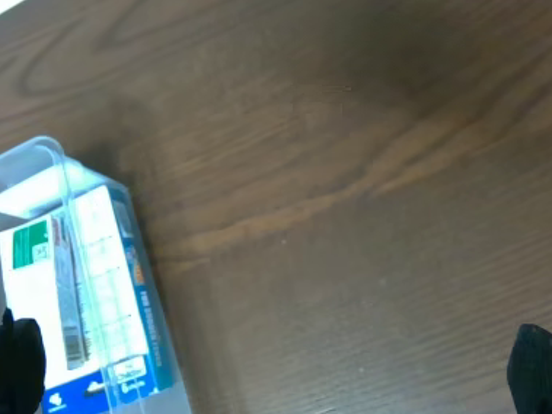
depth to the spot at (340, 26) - 39.0 centimeters
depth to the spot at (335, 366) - 34.3 centimeters
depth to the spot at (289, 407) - 34.8 centimeters
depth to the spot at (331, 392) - 34.1 centimeters
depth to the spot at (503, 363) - 31.2 centimeters
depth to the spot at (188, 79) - 42.6 centimeters
